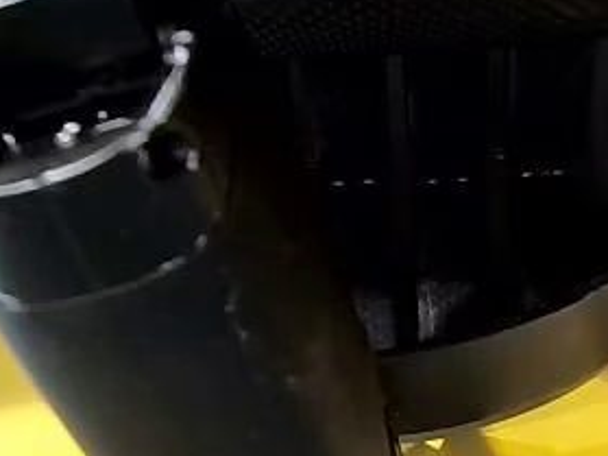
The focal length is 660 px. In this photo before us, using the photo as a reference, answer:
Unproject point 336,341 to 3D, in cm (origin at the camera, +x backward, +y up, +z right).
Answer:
(-6.5, -1.1, 0.3)

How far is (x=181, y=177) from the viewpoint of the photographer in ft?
0.17

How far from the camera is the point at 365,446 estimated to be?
0.07 metres

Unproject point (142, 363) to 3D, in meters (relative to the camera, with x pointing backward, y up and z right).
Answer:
(-0.056, -0.011, -0.013)

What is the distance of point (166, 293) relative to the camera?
0.177 feet

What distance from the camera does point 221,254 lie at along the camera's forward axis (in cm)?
5.5

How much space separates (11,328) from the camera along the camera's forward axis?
0.06 m

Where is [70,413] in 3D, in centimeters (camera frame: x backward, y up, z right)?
(-6.2, -1.7, -2.1)

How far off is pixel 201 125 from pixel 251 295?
0.047 ft

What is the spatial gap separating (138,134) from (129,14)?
10 millimetres

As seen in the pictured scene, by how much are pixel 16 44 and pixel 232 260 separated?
0.078ft

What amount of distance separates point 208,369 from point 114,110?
2.2 cm

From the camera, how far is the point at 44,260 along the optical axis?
0.174 feet

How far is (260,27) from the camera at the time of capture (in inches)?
2.54

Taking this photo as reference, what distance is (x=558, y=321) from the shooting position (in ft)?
0.28

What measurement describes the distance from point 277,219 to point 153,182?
0.51 inches

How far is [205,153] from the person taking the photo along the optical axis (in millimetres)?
53

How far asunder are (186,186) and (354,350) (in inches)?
1.04
